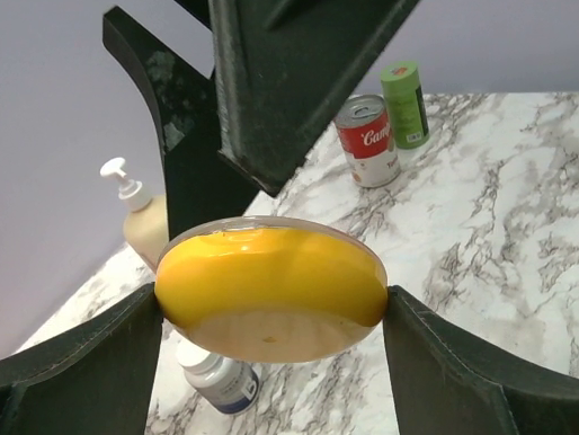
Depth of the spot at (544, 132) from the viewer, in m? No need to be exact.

0.55 meters

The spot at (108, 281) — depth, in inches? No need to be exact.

26 inches

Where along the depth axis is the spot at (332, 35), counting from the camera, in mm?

104 millimeters

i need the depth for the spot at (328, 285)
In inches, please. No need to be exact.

5 inches

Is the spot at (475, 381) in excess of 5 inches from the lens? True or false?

false

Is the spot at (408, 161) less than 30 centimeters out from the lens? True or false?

false

